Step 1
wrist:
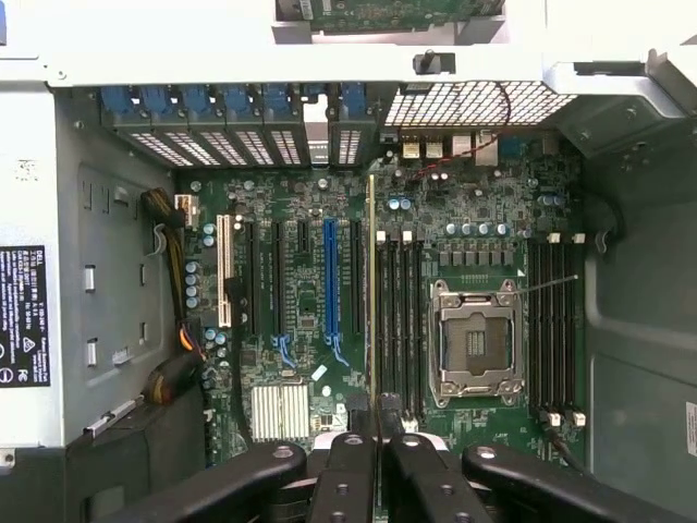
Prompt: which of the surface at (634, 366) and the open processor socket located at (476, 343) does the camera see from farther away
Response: Seen from the camera, of the surface at (634, 366) and the open processor socket located at (476, 343) the further one is the open processor socket located at (476, 343).

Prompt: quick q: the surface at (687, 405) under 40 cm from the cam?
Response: Yes.

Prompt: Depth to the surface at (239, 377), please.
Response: The distance from the camera to the surface at (239, 377) is 34 cm.

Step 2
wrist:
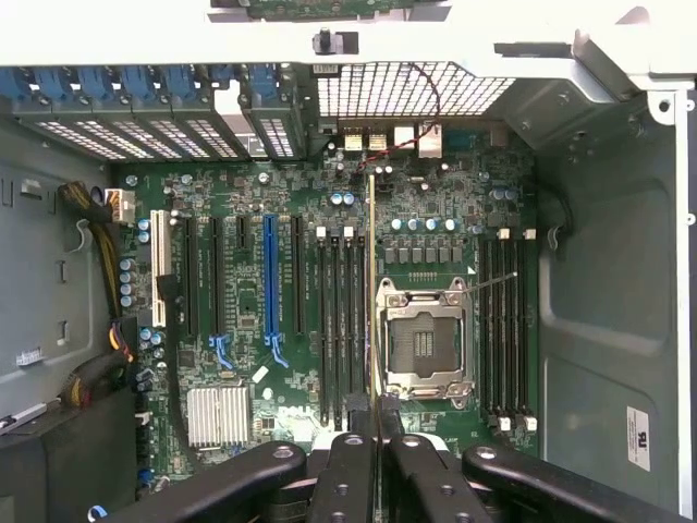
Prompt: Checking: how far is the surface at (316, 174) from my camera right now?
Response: Measured from the camera, the surface at (316, 174) is 33 cm away.

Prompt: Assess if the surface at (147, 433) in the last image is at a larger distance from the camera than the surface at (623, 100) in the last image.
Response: Yes.

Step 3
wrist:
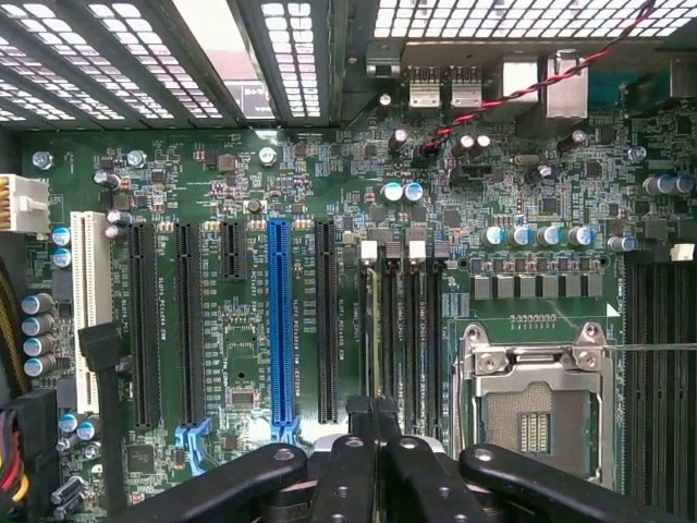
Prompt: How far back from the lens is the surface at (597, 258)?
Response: The camera sees the surface at (597, 258) at a depth of 20 cm.

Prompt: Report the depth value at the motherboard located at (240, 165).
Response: From the look of it, the motherboard located at (240, 165) is 20 cm from the camera.

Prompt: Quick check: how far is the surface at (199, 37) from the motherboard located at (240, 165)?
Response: Going straight from the surface at (199, 37) to the motherboard located at (240, 165) covers 8 cm.

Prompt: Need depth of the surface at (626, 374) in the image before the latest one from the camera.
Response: The surface at (626, 374) in the image before the latest one lies at roughly 24 cm from the camera.

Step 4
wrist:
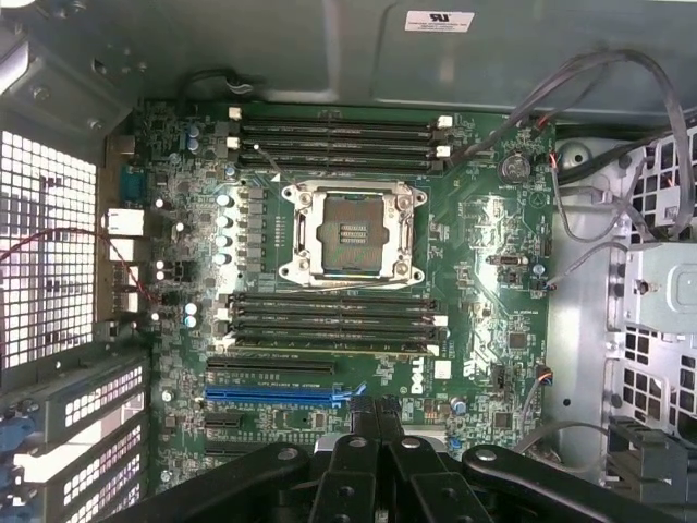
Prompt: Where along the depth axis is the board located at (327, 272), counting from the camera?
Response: The board located at (327, 272) lies at roughly 31 cm from the camera.

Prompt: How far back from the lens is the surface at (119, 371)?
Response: In this image, the depth of the surface at (119, 371) is roughly 27 cm.

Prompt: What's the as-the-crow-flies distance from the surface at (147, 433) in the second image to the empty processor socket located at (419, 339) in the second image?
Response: In the real scene, the surface at (147, 433) in the second image and the empty processor socket located at (419, 339) in the second image are separated by 22 cm, point to point.

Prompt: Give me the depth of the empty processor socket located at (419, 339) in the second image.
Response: The distance from the camera to the empty processor socket located at (419, 339) in the second image is 33 cm.

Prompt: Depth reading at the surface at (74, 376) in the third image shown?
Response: Measured from the camera, the surface at (74, 376) in the third image shown is 19 cm away.

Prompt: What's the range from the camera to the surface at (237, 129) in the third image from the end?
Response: The distance from the camera to the surface at (237, 129) in the third image from the end comes out to 26 cm.

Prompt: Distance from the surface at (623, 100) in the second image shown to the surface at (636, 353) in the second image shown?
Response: The direct distance between the surface at (636, 353) in the second image shown and the surface at (623, 100) in the second image shown works out to 13 cm.

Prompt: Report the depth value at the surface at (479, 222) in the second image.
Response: From the lens, the surface at (479, 222) in the second image is about 34 cm away.

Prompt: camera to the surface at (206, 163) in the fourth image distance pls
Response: Looking through the camera, the surface at (206, 163) in the fourth image is about 31 cm away.

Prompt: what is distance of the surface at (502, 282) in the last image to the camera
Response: The scene depth at the surface at (502, 282) in the last image is 31 cm.

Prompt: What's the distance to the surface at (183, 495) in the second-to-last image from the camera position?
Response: The range from the camera to the surface at (183, 495) in the second-to-last image is 8 cm.

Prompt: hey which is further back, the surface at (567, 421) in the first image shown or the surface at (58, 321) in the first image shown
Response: Of the surface at (567, 421) in the first image shown and the surface at (58, 321) in the first image shown, the more distant from the viewpoint is the surface at (567, 421) in the first image shown.

